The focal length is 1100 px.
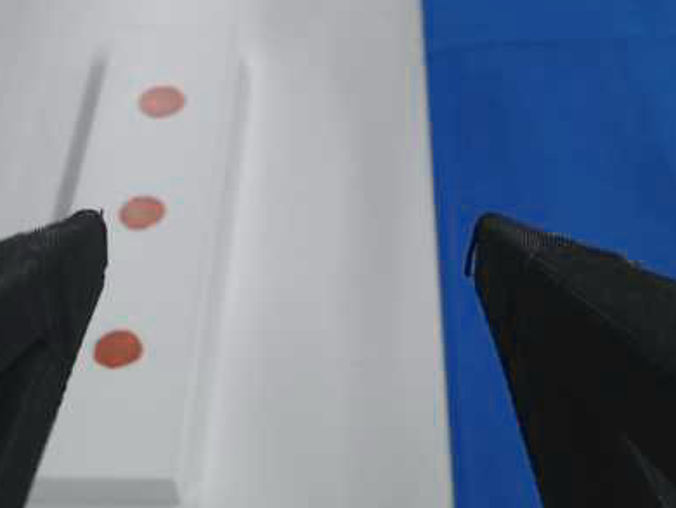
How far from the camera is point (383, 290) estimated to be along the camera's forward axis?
40.8 centimetres

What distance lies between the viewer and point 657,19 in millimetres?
504

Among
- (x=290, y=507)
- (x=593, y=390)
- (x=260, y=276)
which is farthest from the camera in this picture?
(x=260, y=276)

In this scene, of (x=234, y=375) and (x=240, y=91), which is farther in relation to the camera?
(x=240, y=91)

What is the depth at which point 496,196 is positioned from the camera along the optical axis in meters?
0.439

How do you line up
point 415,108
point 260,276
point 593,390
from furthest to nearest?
point 415,108 → point 260,276 → point 593,390

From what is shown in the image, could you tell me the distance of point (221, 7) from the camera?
0.518m

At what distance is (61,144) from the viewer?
1.517 feet

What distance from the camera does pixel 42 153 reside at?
1.508 feet

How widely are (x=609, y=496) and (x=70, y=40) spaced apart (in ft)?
1.402

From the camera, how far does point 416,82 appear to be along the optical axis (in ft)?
1.576

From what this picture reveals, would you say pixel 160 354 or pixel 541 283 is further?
pixel 160 354

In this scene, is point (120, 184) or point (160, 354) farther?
point (120, 184)

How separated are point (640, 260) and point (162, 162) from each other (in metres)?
0.185

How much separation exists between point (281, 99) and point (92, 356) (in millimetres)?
158

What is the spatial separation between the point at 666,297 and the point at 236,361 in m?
0.280

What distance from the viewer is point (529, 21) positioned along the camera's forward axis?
506 millimetres

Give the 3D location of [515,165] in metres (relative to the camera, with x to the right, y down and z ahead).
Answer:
(0.072, -0.036, 0.449)

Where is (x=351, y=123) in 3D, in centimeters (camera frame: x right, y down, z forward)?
(0.6, -5.5, 46.5)

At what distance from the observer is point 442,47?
0.496 m

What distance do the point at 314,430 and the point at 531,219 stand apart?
125 mm

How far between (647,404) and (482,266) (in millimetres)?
61

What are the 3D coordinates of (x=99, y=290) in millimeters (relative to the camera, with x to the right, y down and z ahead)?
(-36, 6, 166)
